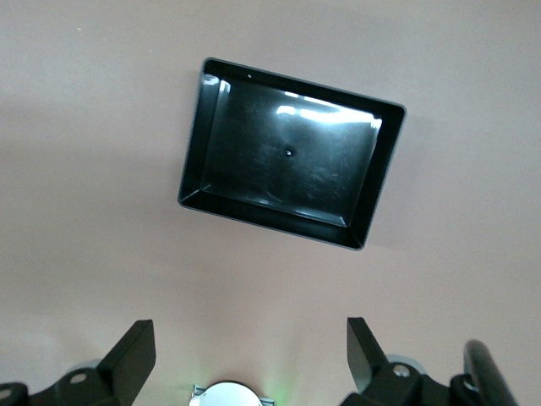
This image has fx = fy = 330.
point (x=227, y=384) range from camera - 73.1cm
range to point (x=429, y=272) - 64.8cm
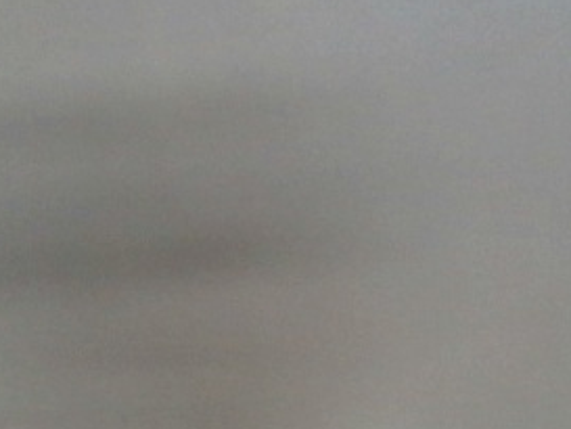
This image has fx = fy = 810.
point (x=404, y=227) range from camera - 62.1cm
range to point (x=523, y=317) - 63.7cm
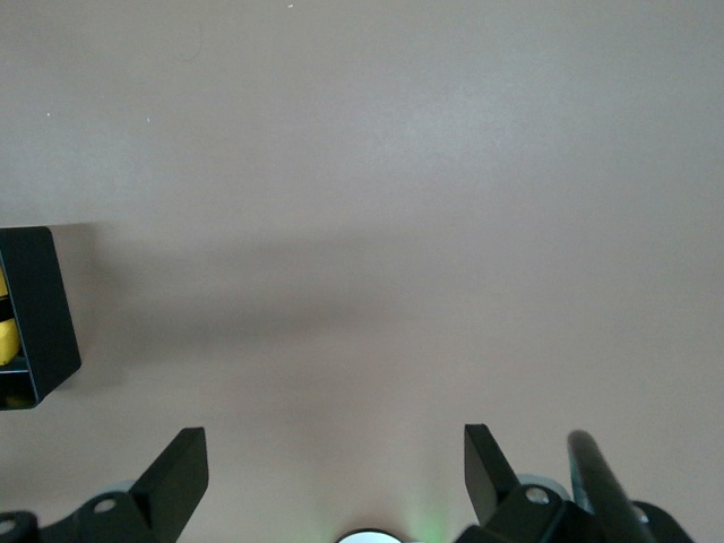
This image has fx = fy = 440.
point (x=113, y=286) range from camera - 64.5cm
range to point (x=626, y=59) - 54.8cm
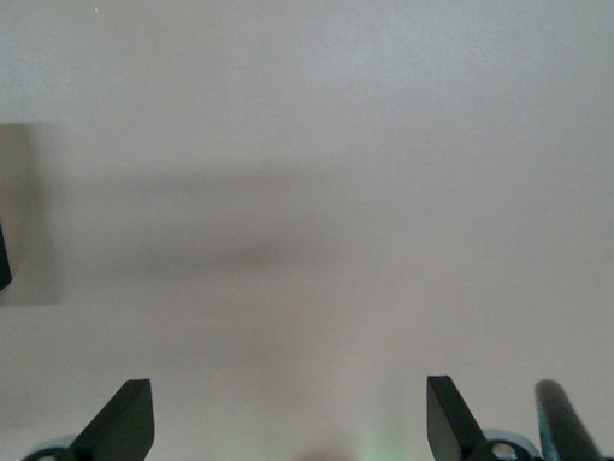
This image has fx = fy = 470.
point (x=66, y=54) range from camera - 57.8cm
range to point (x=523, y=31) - 54.7cm
